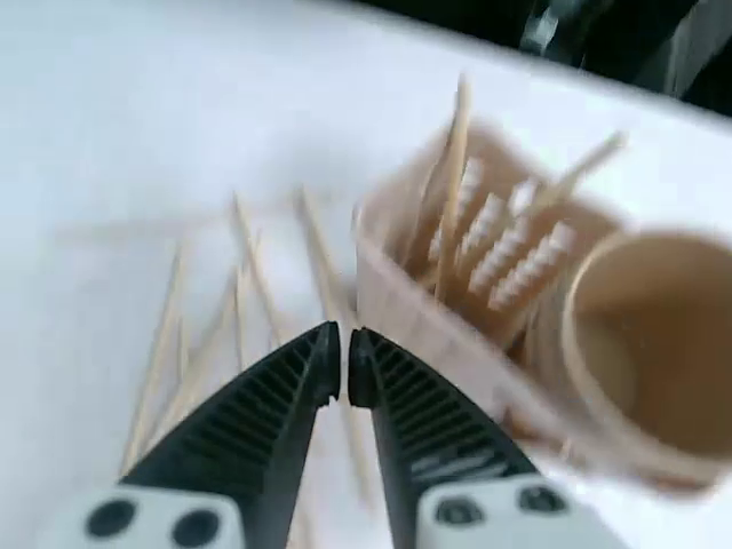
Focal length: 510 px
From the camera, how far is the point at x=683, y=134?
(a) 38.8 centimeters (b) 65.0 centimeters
(a) 38.8 centimeters
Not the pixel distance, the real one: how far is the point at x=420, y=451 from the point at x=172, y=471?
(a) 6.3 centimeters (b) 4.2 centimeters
(b) 4.2 centimeters
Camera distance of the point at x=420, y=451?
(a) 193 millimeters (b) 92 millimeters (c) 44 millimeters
(b) 92 millimeters
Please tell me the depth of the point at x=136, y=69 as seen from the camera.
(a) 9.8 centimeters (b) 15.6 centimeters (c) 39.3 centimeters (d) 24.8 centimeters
(c) 39.3 centimeters
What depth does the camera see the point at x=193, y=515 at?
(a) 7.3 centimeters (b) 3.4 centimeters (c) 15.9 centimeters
(a) 7.3 centimeters
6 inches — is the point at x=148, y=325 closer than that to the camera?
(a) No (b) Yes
(a) No
